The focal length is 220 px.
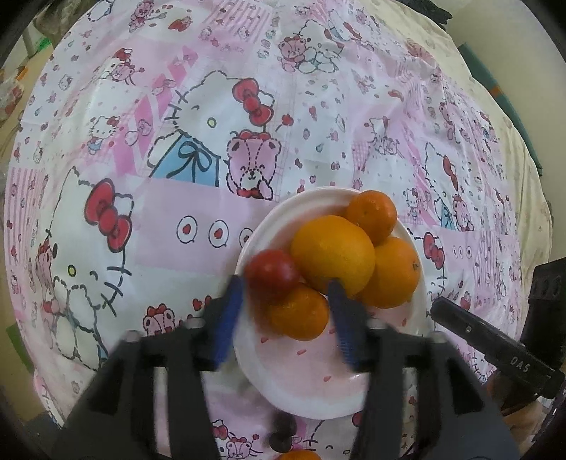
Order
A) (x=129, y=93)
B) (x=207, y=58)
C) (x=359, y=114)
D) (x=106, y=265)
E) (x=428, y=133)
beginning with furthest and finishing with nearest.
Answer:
1. (x=428, y=133)
2. (x=359, y=114)
3. (x=207, y=58)
4. (x=129, y=93)
5. (x=106, y=265)

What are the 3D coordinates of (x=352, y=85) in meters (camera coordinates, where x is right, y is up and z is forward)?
(0.090, 0.185, 0.232)

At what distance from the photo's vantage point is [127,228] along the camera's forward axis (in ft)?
0.390

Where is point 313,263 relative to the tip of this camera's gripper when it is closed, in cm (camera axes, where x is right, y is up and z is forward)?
(1.8, 1.3, 0.2)

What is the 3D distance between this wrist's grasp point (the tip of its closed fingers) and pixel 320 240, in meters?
0.036

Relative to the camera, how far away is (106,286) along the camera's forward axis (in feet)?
0.335

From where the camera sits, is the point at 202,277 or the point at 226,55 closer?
the point at 202,277

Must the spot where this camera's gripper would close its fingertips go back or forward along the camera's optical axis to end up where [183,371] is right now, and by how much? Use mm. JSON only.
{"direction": "back", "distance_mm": 81}

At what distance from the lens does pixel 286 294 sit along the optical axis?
0.130 metres

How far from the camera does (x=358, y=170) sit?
205mm

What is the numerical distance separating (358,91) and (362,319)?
0.276 m

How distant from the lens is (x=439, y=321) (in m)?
0.134

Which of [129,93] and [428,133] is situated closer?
[129,93]

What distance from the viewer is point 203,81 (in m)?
0.166

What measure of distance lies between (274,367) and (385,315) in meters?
0.124

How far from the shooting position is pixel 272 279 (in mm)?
125

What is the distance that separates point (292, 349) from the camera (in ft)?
0.503

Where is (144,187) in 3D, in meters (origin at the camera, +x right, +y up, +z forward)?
(-0.097, 0.028, 0.127)

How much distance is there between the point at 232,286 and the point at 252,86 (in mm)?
187

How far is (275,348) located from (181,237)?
4.12 inches

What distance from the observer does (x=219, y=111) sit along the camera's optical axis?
16.3 cm

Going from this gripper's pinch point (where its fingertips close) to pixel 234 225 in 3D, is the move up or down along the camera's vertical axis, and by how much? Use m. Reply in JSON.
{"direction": "up", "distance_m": 0.036}

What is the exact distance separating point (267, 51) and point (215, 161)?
0.185m

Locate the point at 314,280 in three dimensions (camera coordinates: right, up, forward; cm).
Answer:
(1.9, -3.3, 13.4)

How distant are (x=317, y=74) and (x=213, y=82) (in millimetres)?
125

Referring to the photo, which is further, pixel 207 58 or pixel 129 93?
pixel 207 58

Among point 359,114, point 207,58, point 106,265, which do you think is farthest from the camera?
point 359,114
